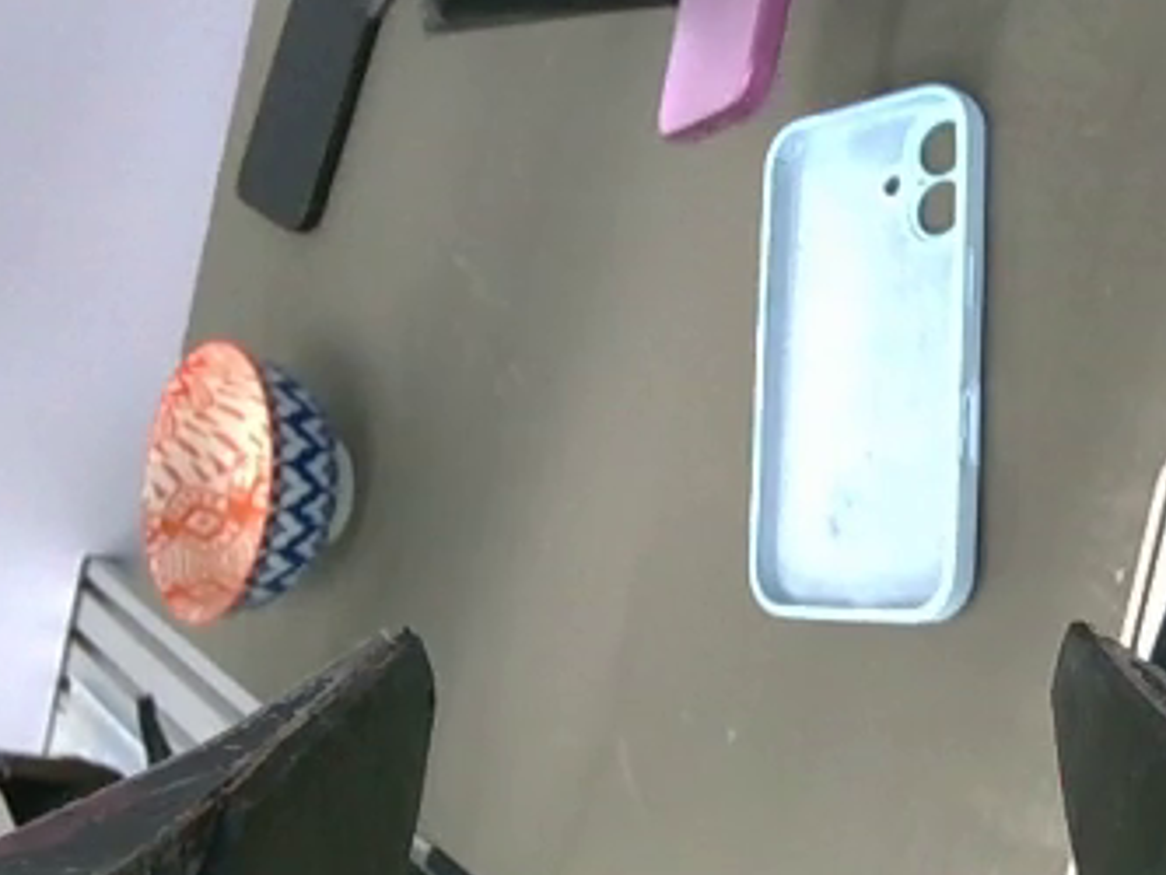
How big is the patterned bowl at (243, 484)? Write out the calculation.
True span ~ 10.1 cm
Edge pixels: (245, 355), (245, 607)
Apparent span = 607 - 355 = 252 px
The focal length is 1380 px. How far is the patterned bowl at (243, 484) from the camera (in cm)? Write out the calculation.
Distance from the camera = focal length * true span / apparent span = 1380 * 10.1 / 252 = 55.3 cm
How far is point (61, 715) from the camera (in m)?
0.78
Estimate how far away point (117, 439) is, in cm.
75.9
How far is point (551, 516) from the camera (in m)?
0.50
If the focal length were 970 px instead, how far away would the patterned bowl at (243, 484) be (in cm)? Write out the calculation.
Distance from the camera = focal length * true span / apparent span = 970 * 10.1 / 252 = 38.9 cm
